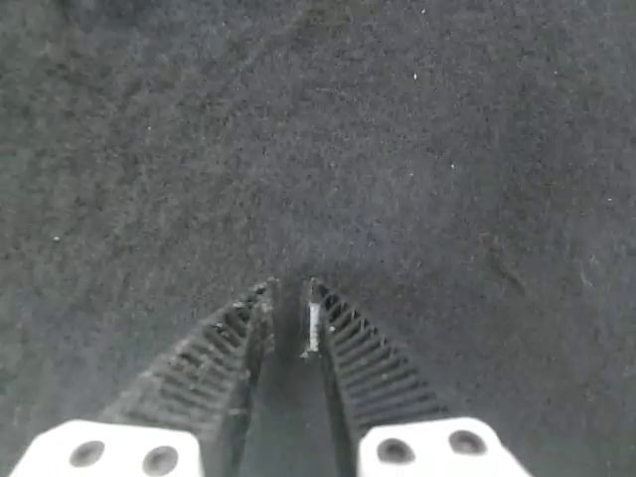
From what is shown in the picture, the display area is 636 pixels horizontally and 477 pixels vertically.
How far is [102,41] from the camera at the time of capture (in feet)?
0.523

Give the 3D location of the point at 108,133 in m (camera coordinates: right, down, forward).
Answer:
(-0.071, -0.035, 0.158)

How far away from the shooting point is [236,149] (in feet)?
0.535

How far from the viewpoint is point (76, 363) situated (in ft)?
0.496

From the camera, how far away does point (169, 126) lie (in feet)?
0.527

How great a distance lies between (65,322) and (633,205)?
22.1cm

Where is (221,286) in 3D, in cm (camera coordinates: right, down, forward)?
(-3.2, 1.9, 15.9)

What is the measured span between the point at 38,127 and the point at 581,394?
224 mm

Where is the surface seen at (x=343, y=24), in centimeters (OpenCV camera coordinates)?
(1.2, -8.0, 17.2)

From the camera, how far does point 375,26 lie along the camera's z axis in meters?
0.174

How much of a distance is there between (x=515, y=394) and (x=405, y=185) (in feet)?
0.294

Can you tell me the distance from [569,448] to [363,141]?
14.3 centimetres

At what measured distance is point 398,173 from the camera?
0.171 meters

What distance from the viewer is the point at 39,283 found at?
0.495ft

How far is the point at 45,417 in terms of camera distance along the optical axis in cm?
14.9

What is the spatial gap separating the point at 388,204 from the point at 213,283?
0.232ft

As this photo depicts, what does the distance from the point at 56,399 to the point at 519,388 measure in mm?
166

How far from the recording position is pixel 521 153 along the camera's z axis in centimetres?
17.9
